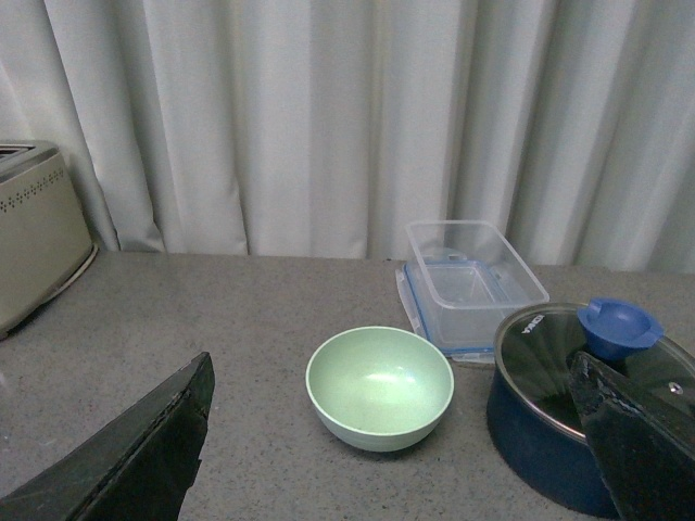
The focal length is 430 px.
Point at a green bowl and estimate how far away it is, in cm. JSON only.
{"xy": [380, 382], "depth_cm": 45.2}
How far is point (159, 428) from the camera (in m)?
0.08
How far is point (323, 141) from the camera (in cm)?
59.4
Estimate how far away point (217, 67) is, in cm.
55.3
